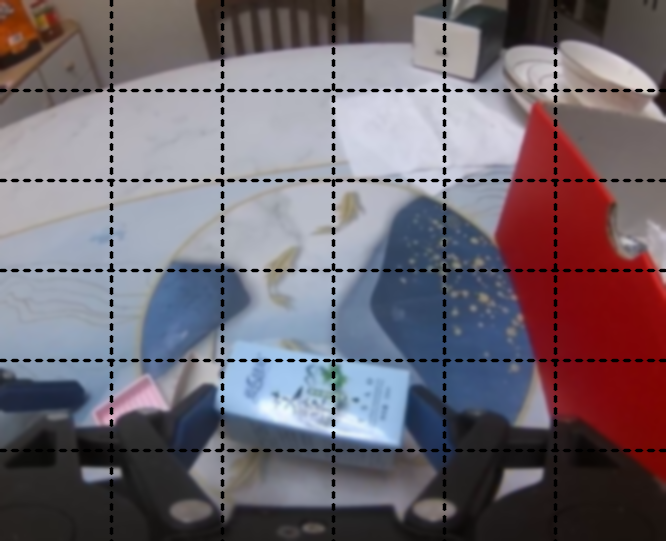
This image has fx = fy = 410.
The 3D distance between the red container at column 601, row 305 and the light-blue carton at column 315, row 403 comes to 0.127 meters.
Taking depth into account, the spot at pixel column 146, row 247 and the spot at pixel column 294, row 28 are 0.995 meters apart.
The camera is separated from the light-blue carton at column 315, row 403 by 0.126 meters.
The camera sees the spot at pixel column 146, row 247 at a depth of 0.286 meters.
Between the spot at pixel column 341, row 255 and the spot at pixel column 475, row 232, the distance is 0.097 meters.
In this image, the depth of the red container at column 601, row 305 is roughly 0.151 meters.
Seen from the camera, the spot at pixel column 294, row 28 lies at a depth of 1.022 meters.
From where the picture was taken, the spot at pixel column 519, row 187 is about 0.227 meters away.
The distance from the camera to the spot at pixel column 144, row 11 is 0.901 meters.
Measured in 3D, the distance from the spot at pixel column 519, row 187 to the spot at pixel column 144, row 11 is 1.146 meters.
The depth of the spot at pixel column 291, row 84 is 0.443 meters.
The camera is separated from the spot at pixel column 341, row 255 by 0.270 meters.
